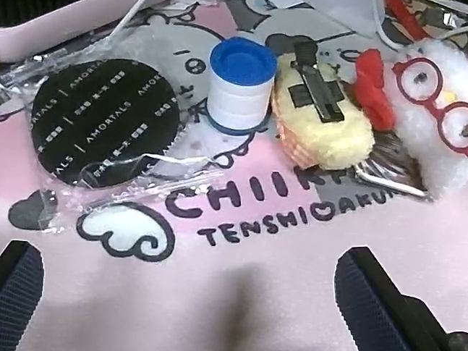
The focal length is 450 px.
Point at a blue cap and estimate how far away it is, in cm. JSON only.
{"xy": [241, 61], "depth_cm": 18.7}
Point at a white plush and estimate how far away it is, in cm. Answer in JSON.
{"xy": [446, 169], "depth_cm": 16.4}
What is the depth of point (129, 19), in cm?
25.8
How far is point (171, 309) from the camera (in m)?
0.15
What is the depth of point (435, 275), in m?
0.16
